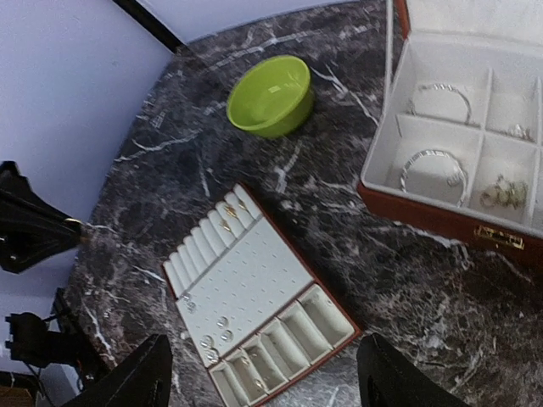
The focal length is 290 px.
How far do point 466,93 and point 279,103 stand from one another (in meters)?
0.231

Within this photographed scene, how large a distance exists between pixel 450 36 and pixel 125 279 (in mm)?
541

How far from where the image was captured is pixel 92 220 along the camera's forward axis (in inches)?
22.73

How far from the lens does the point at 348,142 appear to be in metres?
0.303

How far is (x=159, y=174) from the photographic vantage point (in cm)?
47.7

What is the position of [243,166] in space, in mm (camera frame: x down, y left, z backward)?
(-49, 27, -374)

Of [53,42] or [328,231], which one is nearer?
[328,231]

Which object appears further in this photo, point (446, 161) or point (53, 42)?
point (53, 42)

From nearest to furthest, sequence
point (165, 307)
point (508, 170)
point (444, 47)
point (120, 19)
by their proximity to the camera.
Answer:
point (508, 170) < point (444, 47) < point (165, 307) < point (120, 19)

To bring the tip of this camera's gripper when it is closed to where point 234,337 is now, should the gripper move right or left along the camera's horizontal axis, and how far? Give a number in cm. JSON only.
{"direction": "left", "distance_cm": 2.9}

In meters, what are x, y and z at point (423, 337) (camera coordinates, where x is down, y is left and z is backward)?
(0.109, -0.130, -0.195)

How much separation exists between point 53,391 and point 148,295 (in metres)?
0.455

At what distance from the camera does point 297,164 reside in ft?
1.077

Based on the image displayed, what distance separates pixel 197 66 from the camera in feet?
1.868

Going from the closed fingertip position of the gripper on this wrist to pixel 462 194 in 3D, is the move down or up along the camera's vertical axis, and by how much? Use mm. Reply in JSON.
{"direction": "up", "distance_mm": 60}

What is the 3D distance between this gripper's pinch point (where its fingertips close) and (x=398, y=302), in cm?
17.1

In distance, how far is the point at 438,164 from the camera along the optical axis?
0.234 meters

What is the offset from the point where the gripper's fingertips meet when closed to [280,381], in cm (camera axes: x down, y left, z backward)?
(10.5, -1.4, -13.0)

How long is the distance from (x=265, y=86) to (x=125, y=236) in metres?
0.341

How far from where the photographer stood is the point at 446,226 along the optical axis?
192 millimetres

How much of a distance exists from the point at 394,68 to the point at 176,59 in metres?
0.556

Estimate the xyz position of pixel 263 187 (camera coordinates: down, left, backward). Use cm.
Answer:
(-1.9, 0.0, -34.3)

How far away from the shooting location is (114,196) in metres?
0.547

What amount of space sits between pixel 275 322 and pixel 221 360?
0.237ft

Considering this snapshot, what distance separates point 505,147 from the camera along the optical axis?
18.4 centimetres

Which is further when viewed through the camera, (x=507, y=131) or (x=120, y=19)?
(x=120, y=19)

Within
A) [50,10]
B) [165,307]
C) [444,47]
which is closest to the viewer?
[444,47]
